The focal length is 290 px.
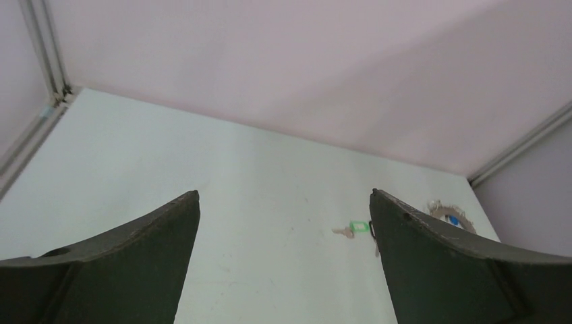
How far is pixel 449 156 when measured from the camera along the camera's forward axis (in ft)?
2.839

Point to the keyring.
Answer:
(438, 206)

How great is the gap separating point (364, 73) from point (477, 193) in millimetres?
618

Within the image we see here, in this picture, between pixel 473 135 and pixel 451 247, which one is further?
pixel 473 135

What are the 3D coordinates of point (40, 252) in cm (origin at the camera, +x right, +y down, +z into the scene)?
(-36.0, 13.0, 41.8)

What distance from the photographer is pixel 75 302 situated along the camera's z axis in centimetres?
6.3

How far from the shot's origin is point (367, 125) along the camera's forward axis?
75.9 centimetres

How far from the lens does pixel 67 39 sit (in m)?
0.561

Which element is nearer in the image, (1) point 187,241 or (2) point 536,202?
(1) point 187,241

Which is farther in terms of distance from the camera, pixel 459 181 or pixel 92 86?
pixel 459 181

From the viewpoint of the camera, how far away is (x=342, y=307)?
1.717 feet

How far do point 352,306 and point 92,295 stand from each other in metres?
0.543

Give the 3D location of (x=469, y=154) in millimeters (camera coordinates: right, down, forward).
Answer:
(544, -24, 862)

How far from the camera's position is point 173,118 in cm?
66.5

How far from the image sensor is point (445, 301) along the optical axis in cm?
8.0

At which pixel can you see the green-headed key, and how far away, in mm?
(359, 227), 650 mm

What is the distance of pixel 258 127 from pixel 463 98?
510 mm

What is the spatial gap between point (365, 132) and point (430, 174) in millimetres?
273

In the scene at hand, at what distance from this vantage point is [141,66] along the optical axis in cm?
60.9
